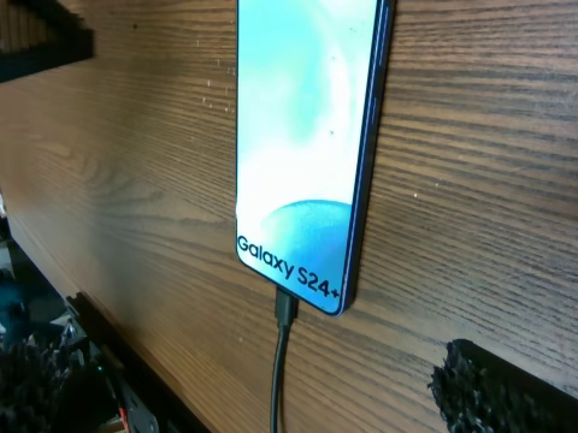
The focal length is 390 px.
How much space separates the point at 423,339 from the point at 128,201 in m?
0.26

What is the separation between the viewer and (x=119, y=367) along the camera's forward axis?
380 millimetres

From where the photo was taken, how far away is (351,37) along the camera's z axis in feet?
0.47

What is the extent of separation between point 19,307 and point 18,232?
9.544ft

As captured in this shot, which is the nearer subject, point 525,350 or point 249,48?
point 525,350

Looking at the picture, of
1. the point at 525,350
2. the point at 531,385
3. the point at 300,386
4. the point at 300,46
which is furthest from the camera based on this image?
the point at 300,386

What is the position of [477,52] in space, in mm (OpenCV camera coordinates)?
(58, -51, 124)

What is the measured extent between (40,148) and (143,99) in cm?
29.2

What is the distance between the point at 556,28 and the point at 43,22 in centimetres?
20.2

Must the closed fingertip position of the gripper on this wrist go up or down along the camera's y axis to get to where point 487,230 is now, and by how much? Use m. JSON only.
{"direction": "up", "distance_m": 0.030}

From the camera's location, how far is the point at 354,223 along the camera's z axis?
165mm

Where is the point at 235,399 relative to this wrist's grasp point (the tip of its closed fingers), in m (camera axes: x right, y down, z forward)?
(-0.031, 0.099, 0.188)

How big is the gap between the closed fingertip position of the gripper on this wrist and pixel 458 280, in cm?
8.8

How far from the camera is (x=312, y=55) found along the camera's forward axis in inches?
6.17

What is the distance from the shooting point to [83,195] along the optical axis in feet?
1.30

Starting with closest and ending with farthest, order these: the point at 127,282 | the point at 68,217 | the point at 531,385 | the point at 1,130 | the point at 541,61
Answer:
the point at 531,385, the point at 541,61, the point at 127,282, the point at 68,217, the point at 1,130

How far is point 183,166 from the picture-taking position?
0.824ft

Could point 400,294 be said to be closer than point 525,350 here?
No

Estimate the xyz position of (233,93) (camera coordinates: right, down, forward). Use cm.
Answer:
(-3.0, -6.5, 20.3)

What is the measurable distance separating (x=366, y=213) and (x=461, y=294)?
47 mm

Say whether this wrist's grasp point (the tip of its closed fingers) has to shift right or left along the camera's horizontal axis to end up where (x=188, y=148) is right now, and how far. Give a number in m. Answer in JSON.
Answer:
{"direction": "left", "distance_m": 0.055}

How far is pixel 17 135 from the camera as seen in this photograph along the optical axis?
52.8 centimetres

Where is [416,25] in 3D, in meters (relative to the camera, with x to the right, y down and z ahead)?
(0.042, -0.064, 0.134)

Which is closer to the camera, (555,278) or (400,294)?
(555,278)

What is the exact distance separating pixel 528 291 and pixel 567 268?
0.55 inches

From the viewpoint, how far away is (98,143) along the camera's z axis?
1.102 ft

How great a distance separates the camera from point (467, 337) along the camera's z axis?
0.15 m
